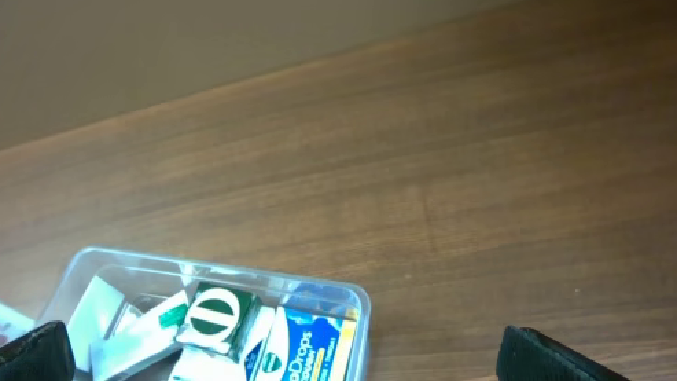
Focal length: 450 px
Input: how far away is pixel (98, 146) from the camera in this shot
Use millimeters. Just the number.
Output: 703
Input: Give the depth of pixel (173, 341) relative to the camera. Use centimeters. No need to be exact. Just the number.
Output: 44
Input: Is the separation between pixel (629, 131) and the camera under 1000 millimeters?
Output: Yes.
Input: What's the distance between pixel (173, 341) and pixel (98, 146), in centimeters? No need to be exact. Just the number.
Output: 42
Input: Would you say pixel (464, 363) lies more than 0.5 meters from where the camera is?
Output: No.
